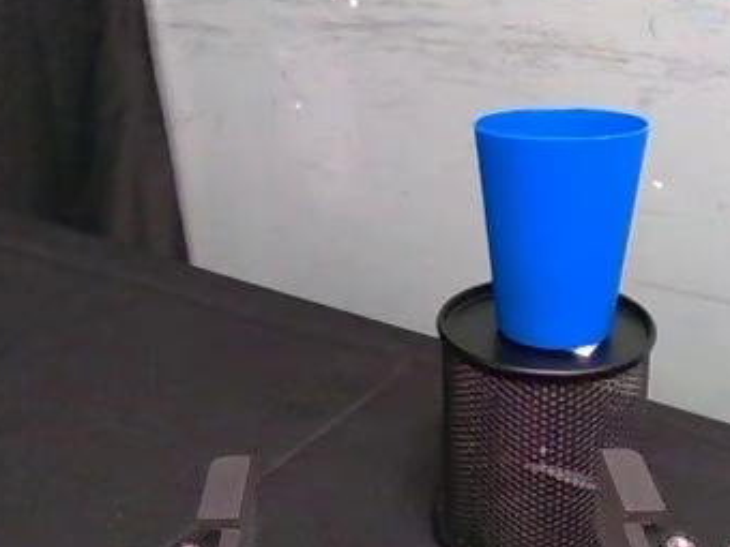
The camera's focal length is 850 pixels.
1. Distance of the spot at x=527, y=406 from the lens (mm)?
306 mm
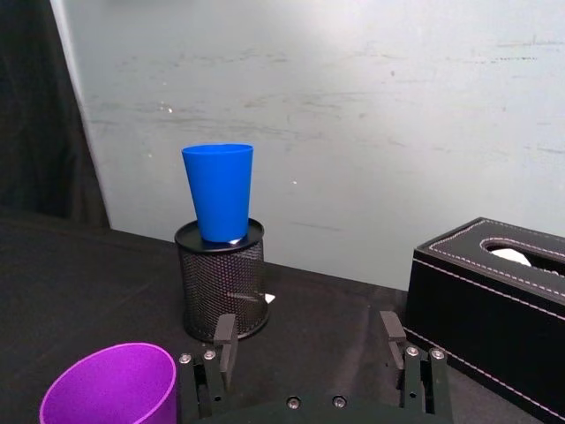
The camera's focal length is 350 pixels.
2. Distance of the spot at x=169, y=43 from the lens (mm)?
758 mm
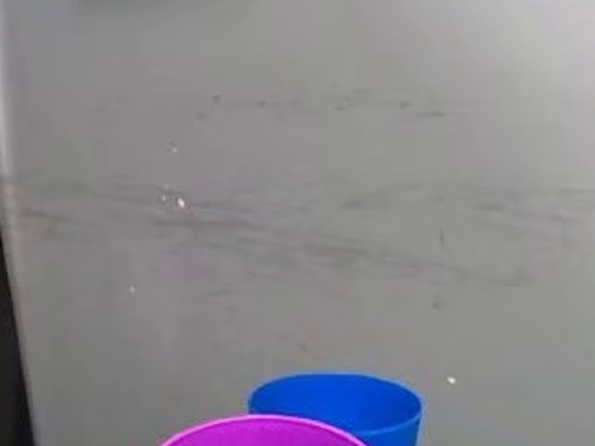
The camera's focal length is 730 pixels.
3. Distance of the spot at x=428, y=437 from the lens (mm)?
687 mm
